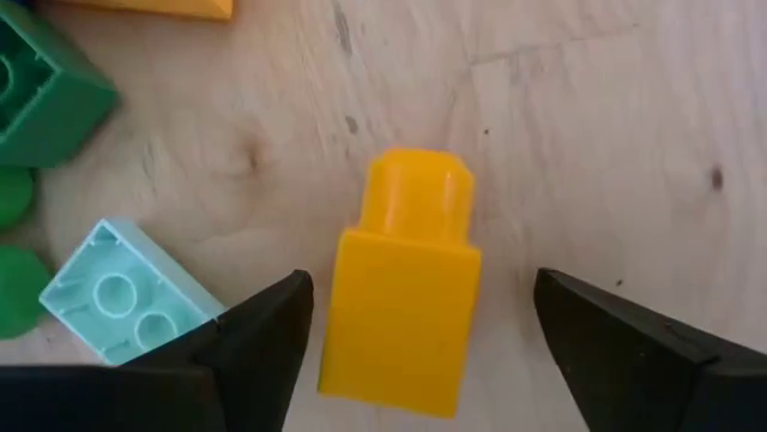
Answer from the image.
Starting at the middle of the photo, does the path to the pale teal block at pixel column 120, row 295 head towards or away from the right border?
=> away from
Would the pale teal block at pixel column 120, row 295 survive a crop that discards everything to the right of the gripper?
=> yes
